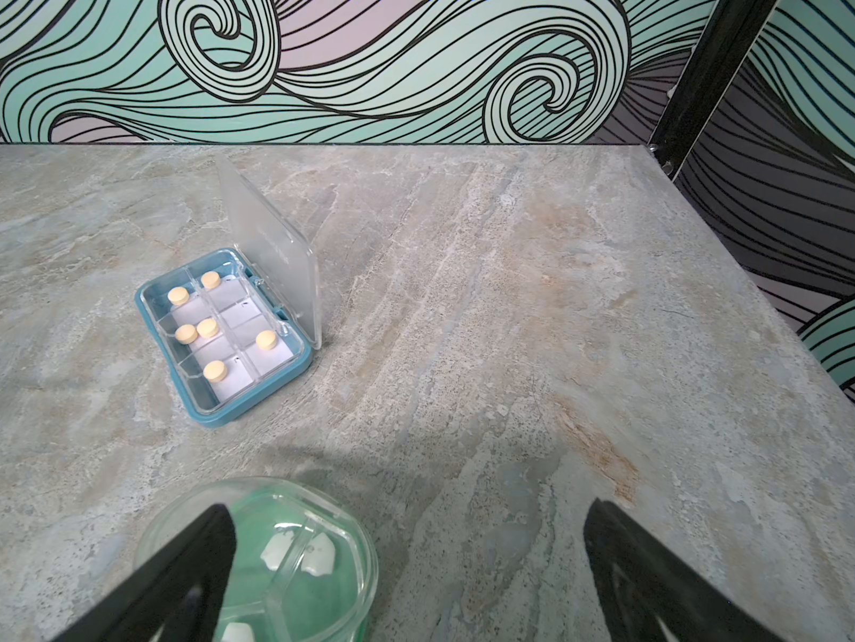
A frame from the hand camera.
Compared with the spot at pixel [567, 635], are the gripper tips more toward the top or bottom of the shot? The gripper tips are nearer the top of the shot than the spot at pixel [567, 635].
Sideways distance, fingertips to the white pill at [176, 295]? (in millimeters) It comes to 148 millimeters left.
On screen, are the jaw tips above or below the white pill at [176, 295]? In the frame, the jaw tips are below the white pill at [176, 295].
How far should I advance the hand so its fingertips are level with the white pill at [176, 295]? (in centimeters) 15.2 centimeters or so.
